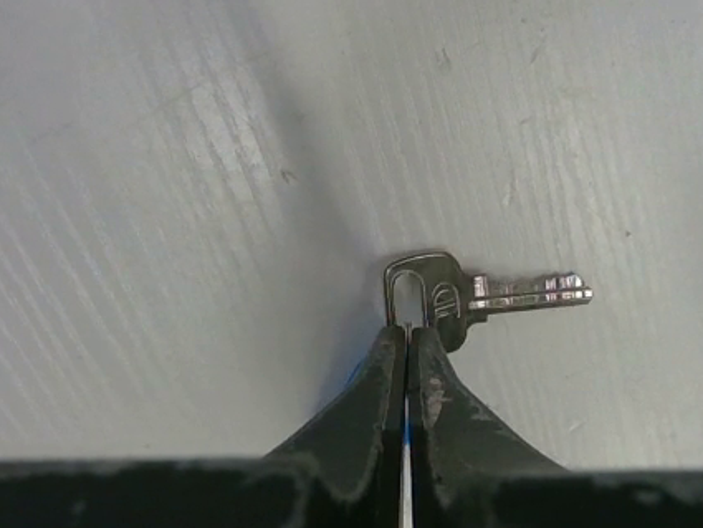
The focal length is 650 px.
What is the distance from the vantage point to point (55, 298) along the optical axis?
15.9 centimetres

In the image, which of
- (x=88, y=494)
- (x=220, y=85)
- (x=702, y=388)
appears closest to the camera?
(x=88, y=494)

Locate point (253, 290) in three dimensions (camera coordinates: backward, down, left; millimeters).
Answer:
(-158, 6, 23)

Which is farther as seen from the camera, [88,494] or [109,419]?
[109,419]

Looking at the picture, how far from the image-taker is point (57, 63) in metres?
0.14

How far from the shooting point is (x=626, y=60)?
0.14 metres

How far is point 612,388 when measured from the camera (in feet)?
0.55

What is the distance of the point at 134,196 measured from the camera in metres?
0.15

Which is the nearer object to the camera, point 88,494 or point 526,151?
point 88,494

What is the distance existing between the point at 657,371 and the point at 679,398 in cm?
1.2

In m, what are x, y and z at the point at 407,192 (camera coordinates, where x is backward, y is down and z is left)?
(-0.149, -0.016, -0.013)

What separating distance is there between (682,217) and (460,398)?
8.9 cm

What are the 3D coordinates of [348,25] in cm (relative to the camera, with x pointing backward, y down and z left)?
(-13.6, -5.0, 0.1)

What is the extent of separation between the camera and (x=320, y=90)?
14.1 cm

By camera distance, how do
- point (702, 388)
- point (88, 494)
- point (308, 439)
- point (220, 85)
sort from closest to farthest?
point (88, 494)
point (308, 439)
point (220, 85)
point (702, 388)

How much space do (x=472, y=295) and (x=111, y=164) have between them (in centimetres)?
8.8

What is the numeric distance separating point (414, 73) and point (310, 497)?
0.388 feet

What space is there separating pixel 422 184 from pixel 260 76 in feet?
0.14

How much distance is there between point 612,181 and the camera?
14.8 cm

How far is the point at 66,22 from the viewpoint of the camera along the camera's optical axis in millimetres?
136

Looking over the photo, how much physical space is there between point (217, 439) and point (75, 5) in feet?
0.35

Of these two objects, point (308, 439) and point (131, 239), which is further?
point (131, 239)

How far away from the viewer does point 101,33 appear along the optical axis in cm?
13.7
